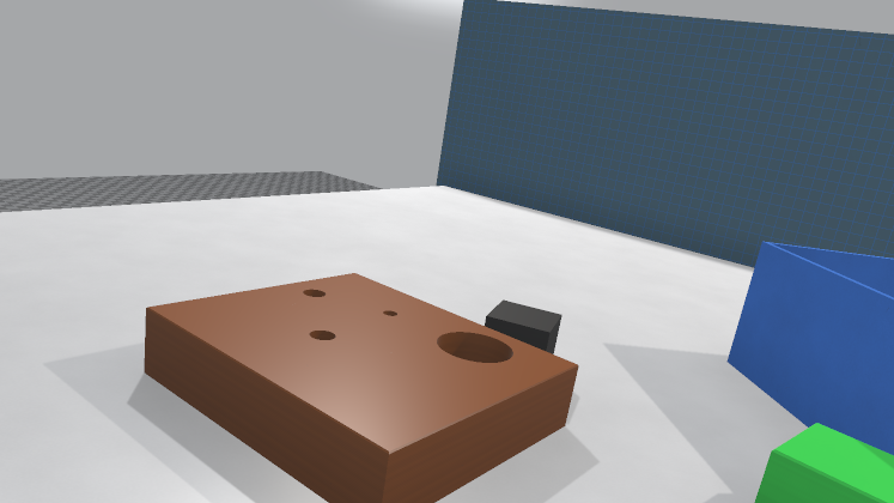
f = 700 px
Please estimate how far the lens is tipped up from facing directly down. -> about 76°
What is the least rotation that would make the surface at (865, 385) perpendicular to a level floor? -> about 0°
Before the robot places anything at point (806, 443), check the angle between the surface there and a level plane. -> about 0°
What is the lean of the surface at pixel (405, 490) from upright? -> about 0°
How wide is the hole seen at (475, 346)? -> about 0.033 m
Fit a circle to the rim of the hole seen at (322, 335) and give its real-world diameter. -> about 0.011 m
